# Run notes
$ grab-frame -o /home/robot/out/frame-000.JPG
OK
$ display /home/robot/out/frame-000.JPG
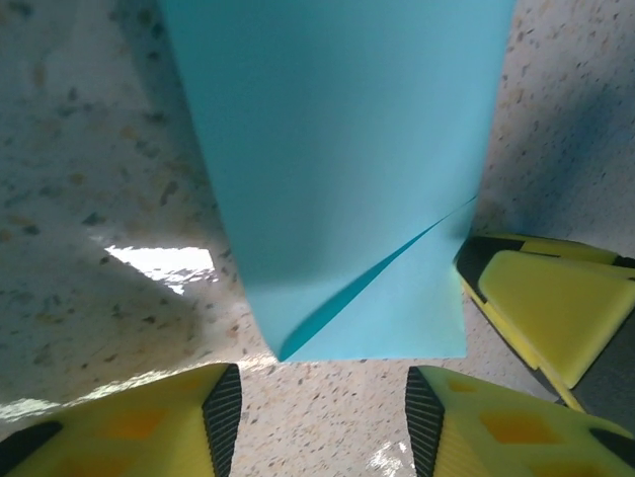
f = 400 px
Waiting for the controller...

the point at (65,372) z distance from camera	3.1 inches
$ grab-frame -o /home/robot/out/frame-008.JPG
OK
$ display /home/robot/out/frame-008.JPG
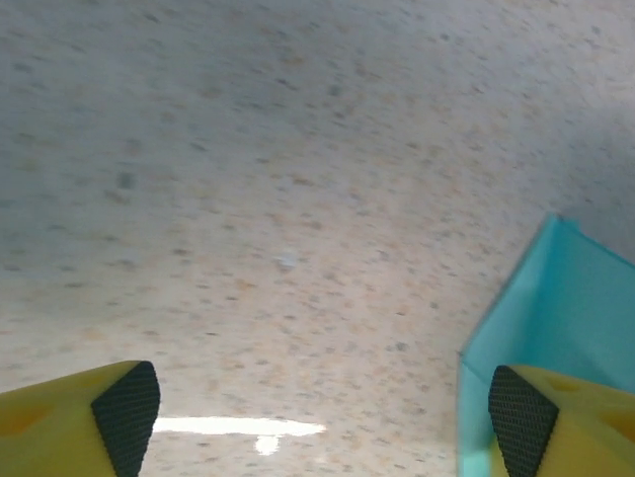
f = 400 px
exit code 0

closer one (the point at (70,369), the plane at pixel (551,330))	The point at (70,369)
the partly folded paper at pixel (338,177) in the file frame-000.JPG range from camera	3.9 inches
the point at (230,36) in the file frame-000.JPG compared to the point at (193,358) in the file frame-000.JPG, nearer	The point at (230,36) in the file frame-000.JPG
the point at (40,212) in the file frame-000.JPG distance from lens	2.5 inches
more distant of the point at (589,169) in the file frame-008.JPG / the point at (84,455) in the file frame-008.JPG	The point at (589,169) in the file frame-008.JPG
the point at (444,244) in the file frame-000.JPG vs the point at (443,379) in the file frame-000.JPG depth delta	2.6 inches
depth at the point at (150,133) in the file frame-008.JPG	5.2 inches
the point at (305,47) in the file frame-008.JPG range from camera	5.9 inches
